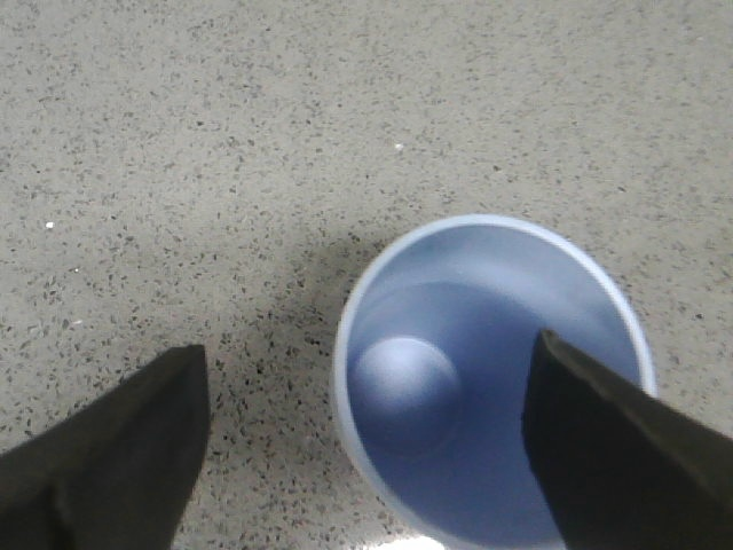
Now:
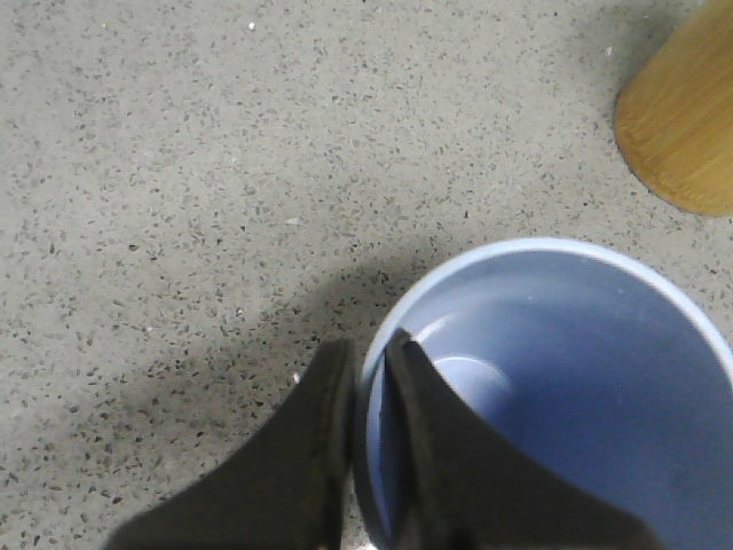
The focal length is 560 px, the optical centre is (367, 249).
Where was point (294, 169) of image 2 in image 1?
[623, 144]
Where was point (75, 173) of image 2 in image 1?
[464, 103]
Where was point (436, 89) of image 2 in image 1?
out of view
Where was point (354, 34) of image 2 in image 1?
[681, 53]
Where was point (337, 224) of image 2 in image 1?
[650, 195]
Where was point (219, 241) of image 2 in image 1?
[560, 182]
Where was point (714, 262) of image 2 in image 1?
out of view
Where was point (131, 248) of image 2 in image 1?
[496, 168]
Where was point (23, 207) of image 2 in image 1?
[426, 117]
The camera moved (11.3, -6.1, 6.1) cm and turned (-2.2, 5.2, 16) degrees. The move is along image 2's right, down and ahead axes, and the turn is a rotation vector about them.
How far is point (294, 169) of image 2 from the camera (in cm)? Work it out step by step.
Same point in image 1: (623, 144)
Lens distortion: small
Corrected for the turn = (623, 144) rotated by (2.2, -5.2, -16) degrees = (526, 67)
Shift in x = 526 - 294 = 232 px
Pixels from centre = 526 - 367 = 159 px
Depth = (focal length · move right - pixels from centre · move ahead) / shift = (560 · 11.3 - 159 · 6.1) / 232 = (6328 - 969.9) / 232 = 5358.1 / 232 = 23.1 cm
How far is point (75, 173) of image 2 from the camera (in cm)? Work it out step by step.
Same point in image 1: (464, 103)
Lens distortion: small
Corrected for the turn = (464, 103) rotated by (2.2, -5.2, -16) degrees = (367, 67)
Shift in x = 367 - 75 = 292 px
Pixels from centre = 367 - 367 = 0 px
Depth = (focal length · move right - pixels from centre · move ahead) / shift = (560 · 11.3 - 0 · 6.1) / 292 = (6328 - 0) / 292 = 6328 / 292 = 21.7 cm
